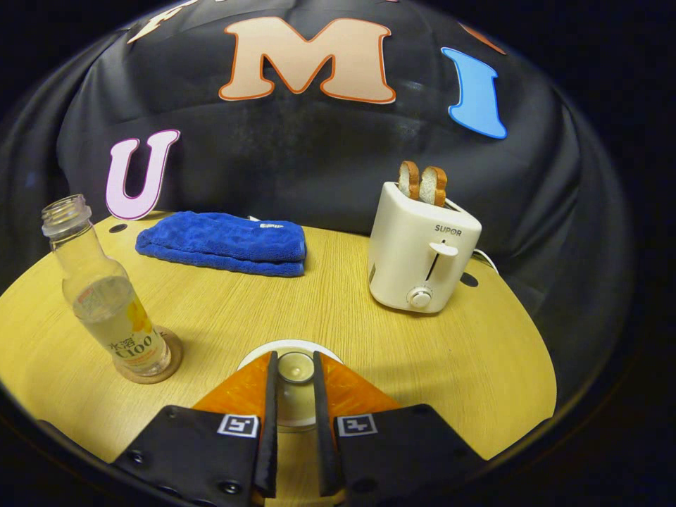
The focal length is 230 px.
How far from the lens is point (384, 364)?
0.777 feet

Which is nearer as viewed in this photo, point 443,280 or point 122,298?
point 122,298

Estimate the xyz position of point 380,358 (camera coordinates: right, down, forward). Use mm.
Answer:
(57, 142, 246)

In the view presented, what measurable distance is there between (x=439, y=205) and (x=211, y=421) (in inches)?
15.25

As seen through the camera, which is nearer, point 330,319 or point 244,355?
point 244,355

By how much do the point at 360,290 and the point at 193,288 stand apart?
0.270 metres

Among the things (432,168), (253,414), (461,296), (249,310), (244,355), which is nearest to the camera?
(253,414)

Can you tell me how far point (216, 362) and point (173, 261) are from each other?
10.07 inches

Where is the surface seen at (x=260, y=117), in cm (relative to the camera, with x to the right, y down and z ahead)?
(-16.0, -36.2, 41.6)

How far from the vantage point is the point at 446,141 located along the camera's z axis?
0.422 metres

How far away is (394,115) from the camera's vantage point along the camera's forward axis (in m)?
0.406

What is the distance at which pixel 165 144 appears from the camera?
43.1 cm

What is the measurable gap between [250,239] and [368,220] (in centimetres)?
28.8

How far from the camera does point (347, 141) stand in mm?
453

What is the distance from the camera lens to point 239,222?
19.23 inches

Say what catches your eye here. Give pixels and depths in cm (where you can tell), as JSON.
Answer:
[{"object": "clear glass bottle", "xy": [102, 303]}, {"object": "white round teacup lid", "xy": [296, 366], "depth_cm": 12.7}]

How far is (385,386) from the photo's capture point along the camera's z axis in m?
0.207

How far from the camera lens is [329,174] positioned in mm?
501
